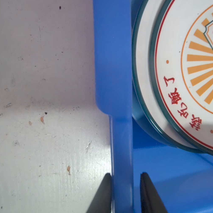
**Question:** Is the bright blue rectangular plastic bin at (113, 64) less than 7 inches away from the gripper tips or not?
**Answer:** yes

